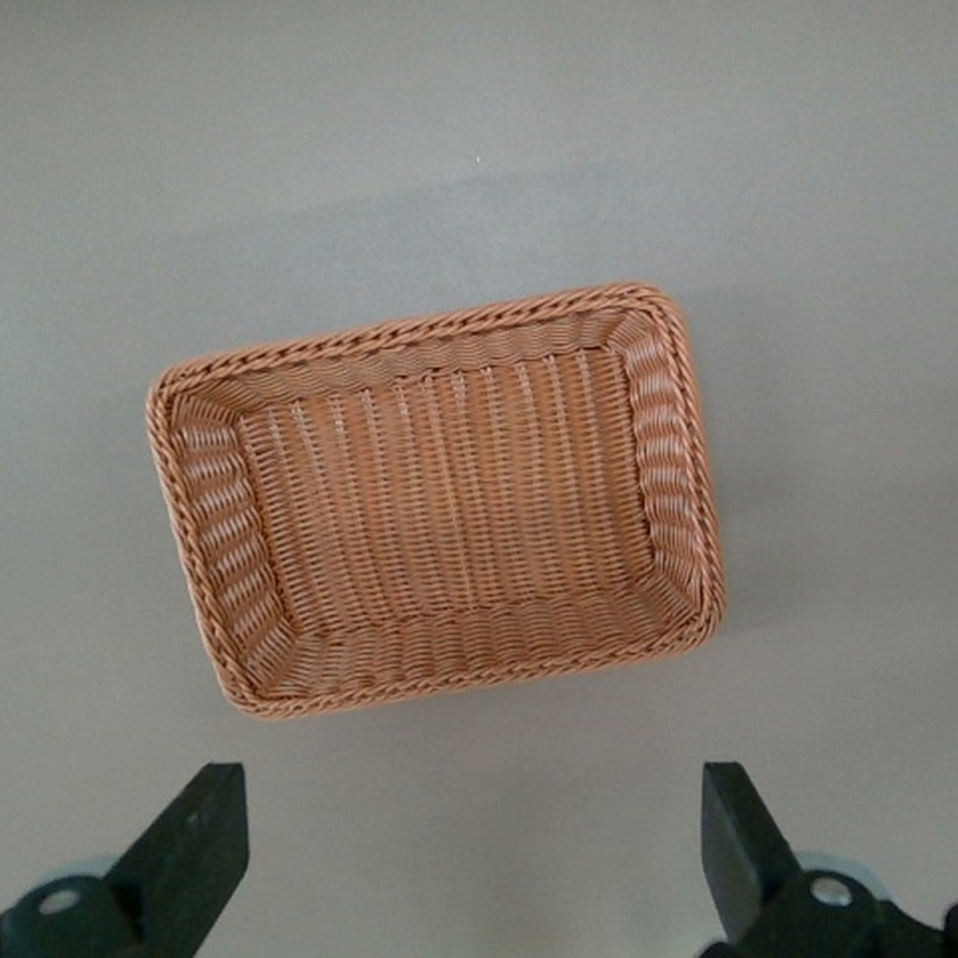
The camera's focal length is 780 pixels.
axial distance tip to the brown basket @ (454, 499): 391 mm
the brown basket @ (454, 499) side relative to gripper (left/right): Left
